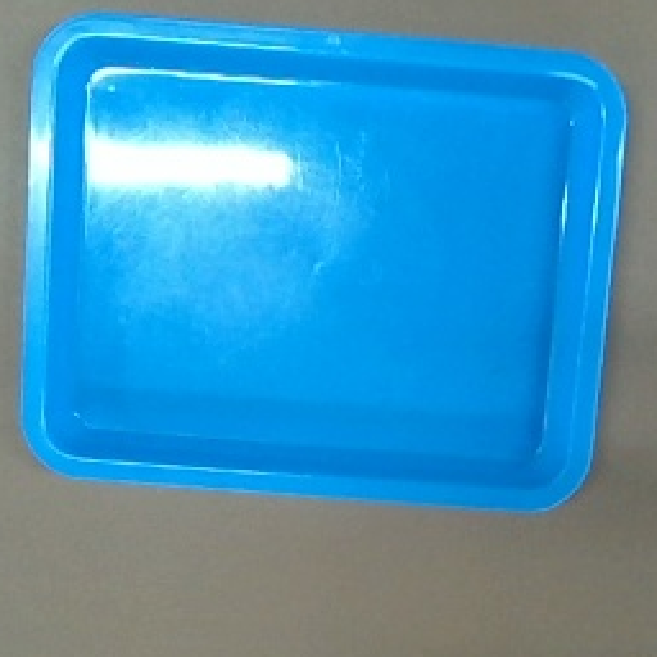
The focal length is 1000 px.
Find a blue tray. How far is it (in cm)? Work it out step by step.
Pixel: (316, 275)
Opposite edges: (29, 241), (610, 285)
Apparent size = sqrt((610 - 29)^2 + (285 - 241)^2) = 583 px
Physical size ≈ 33.3 cm
Depth = focal length * physical size / apparent size = 1000 * 33.3 / 583 = 57.1 cm
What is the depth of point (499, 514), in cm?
61.6
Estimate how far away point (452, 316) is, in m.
0.598
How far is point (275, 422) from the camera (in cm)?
60.3
